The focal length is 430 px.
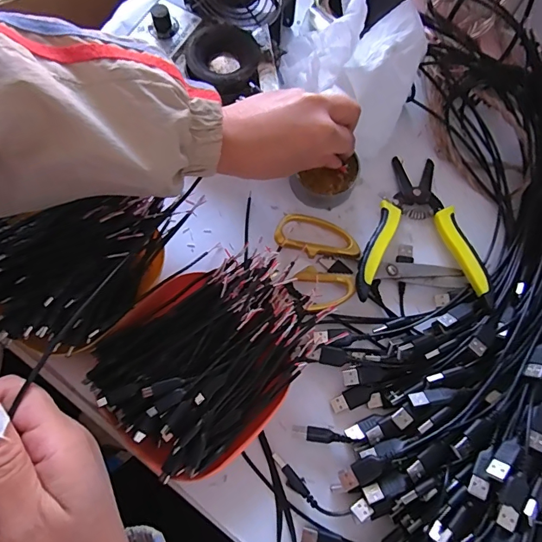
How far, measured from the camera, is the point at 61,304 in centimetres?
32.4

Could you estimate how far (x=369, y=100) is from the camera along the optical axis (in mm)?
391

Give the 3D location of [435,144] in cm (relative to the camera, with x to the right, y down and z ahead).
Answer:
(16.6, -12.9, 43.2)

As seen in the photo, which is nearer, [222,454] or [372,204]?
[222,454]

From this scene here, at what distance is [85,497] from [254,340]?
0.490 feet

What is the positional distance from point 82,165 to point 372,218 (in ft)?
0.861

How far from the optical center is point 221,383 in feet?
1.048

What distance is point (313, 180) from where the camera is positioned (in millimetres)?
413

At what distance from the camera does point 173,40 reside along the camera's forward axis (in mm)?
421

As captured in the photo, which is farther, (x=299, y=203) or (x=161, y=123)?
(x=299, y=203)

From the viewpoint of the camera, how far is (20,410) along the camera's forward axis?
0.718 ft

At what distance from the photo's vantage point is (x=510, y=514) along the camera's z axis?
279mm

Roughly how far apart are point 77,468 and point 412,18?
44.4 centimetres

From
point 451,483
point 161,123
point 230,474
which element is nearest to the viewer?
point 161,123

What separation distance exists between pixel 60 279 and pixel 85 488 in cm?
16.5

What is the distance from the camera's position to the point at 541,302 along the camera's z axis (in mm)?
367

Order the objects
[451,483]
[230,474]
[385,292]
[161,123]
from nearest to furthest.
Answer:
[161,123], [451,483], [230,474], [385,292]

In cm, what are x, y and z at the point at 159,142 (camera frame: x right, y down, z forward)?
(-7.0, -8.0, 26.6)

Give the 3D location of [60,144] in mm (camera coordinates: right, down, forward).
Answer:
(-122, -74, 248)

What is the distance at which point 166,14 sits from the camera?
0.413m

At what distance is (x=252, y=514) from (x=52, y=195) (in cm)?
28.7

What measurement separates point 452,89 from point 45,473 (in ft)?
1.465

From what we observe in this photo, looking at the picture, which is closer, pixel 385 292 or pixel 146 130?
pixel 146 130
